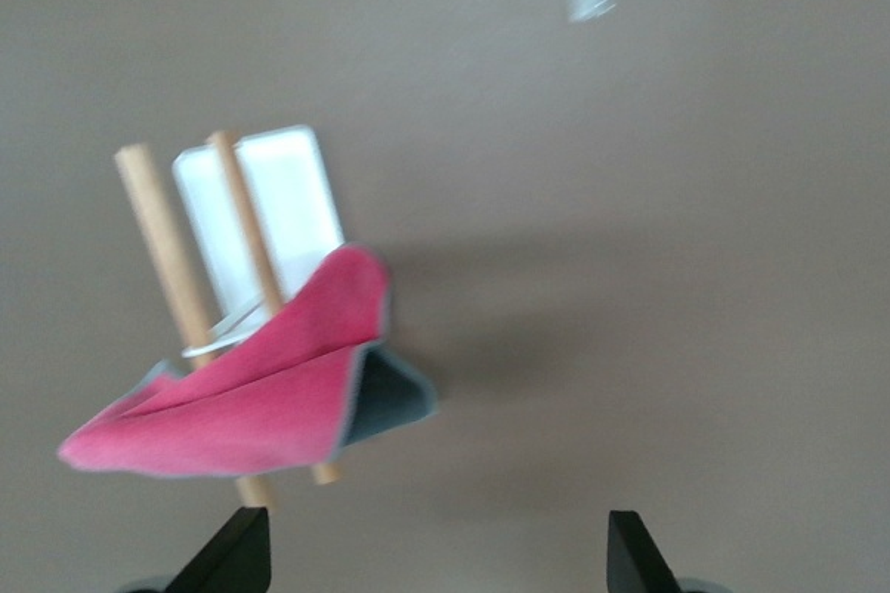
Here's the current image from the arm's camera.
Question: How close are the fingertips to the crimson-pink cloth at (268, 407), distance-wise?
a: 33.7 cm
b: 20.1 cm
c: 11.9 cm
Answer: b: 20.1 cm

